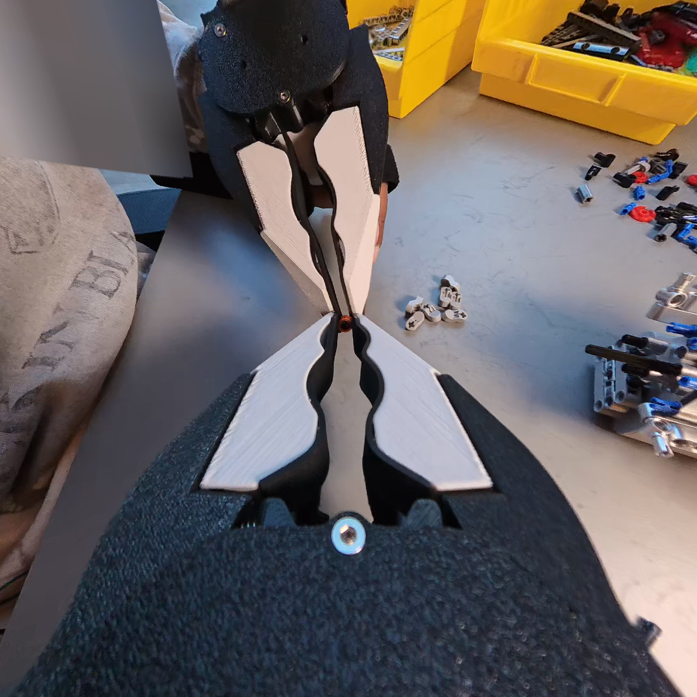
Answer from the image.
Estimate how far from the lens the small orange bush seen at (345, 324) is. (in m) 0.154
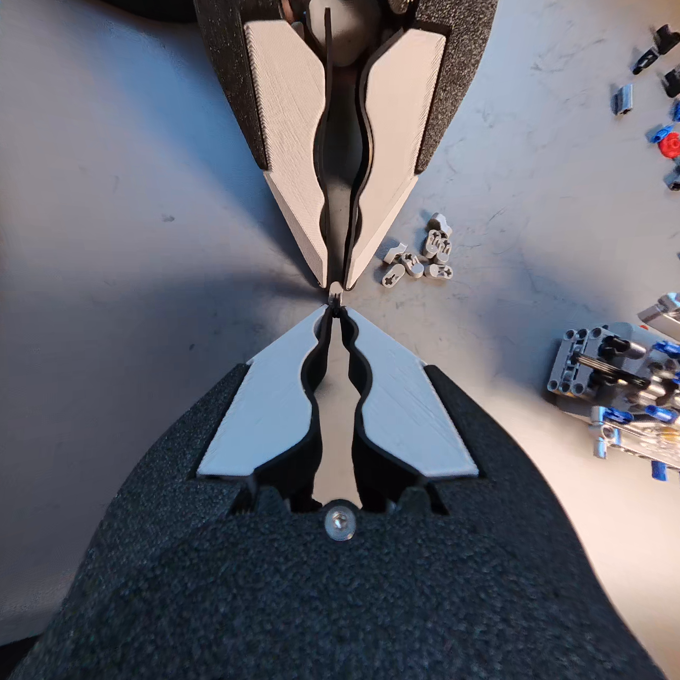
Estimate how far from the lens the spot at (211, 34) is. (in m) 0.089
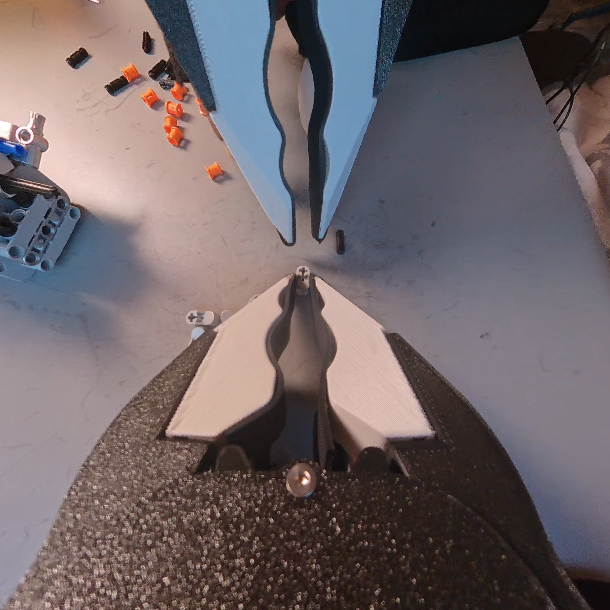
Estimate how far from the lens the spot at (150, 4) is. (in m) 0.080
